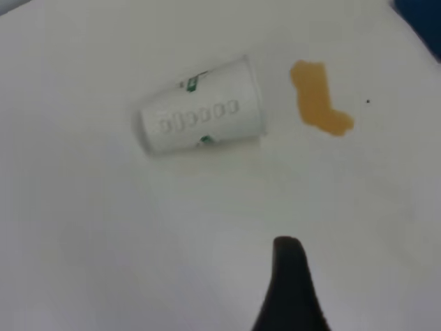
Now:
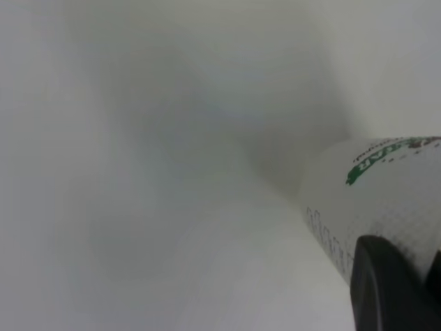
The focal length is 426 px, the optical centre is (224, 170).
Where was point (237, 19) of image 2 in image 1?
[192, 64]
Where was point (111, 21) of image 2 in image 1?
[125, 72]
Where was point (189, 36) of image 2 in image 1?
[167, 75]
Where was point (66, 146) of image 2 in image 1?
[102, 139]
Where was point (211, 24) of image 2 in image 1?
[178, 68]
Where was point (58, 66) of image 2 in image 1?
[97, 96]
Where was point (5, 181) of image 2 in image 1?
[66, 162]
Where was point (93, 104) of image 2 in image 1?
[117, 113]
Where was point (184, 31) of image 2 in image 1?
[164, 72]
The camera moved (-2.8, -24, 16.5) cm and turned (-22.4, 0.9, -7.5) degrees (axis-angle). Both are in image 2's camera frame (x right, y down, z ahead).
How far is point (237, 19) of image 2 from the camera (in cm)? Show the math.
In image 1: (192, 64)
Lens distortion: small
Without the rotation = (192, 64) rotated by (22.4, -0.9, 7.5) degrees = (207, -148)
Disparity in y = -148 − 19 = -167 px
Pixels from centre = -148 − 170 = -318 px
Depth = (focal length × move down − pixels from centre × move ahead) ÷ disparity = (426 × (-24) − (-318) × 16.5) ÷ (-167) = (-10224 − (-5247)) ÷ (-167) = -4977 ÷ (-167) = 29.8 cm
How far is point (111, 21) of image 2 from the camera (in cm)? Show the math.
In image 1: (125, 72)
Lens distortion: small
Without the rotation = (125, 72) rotated by (22.4, -0.9, 7.5) degrees = (126, -149)
Disparity in y = -149 − 21 = -170 px
Pixels from centre = -149 − 170 = -319 px
Depth = (focal length × move down − pixels from centre × move ahead) ÷ disparity = (426 × (-24) − (-319) × 16.5) ÷ (-170) = (-10224 − (-5263.5)) ÷ (-170) = -4960.5 ÷ (-170) = 29.2 cm
